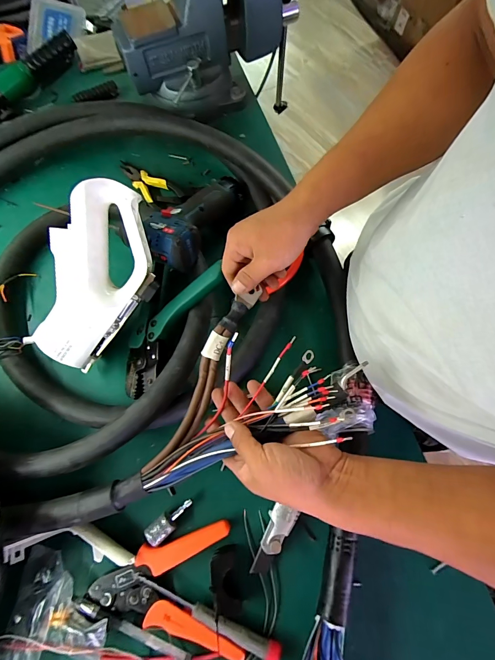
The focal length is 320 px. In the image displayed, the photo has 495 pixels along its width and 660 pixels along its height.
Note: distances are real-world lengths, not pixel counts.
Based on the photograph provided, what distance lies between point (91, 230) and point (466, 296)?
0.378 metres

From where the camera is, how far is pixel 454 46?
10.37 inches

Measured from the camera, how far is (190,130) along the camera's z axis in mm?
510

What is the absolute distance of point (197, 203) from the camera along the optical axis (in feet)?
1.539

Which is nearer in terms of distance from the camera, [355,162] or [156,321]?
[355,162]

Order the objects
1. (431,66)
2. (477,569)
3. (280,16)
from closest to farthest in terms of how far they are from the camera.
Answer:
(477,569)
(431,66)
(280,16)

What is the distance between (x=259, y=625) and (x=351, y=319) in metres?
0.355

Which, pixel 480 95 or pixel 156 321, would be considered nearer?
pixel 480 95

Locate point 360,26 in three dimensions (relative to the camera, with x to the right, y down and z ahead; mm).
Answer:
(643, -1730, 1849)

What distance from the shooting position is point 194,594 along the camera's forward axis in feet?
1.195

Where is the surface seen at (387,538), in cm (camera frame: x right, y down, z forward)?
(11.5, 17.2, 26.8)

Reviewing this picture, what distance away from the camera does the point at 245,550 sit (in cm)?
38.6

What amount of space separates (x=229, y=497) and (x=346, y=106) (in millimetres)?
1950

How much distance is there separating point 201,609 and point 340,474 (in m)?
0.229

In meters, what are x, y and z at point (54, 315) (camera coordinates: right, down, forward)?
(-0.232, -0.018, 0.391)

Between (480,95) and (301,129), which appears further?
(301,129)

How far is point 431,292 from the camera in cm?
24.9

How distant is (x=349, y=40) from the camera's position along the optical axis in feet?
5.967

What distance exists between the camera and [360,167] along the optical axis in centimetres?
30.3

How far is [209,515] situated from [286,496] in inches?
6.19

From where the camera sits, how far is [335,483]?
0.281m

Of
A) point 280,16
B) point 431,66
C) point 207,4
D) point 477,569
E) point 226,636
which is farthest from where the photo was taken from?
point 280,16

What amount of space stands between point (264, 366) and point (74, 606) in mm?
342
